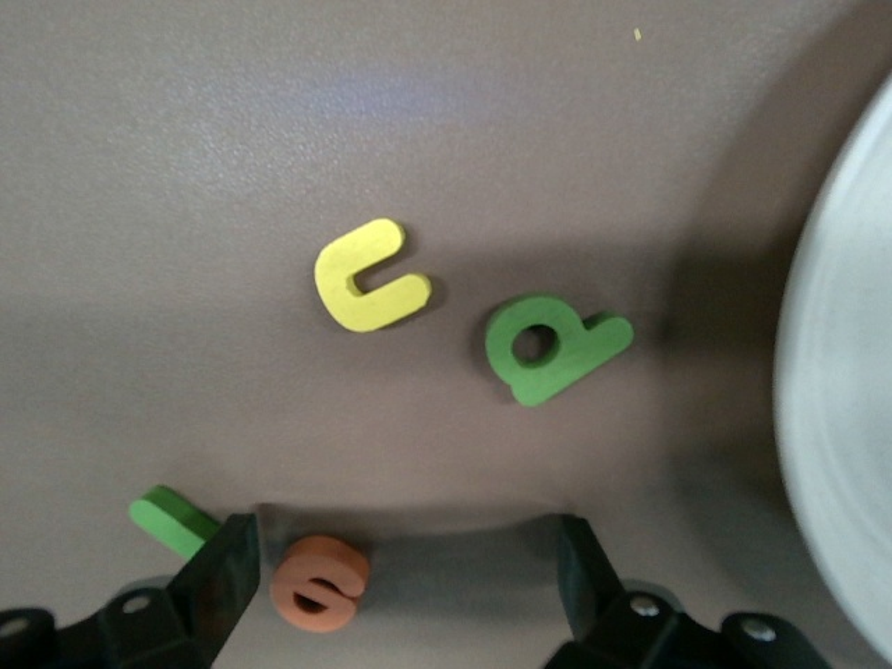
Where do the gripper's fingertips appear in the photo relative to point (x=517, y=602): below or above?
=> Above.
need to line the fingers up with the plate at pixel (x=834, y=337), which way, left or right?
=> Right.
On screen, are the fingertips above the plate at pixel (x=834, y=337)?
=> No.
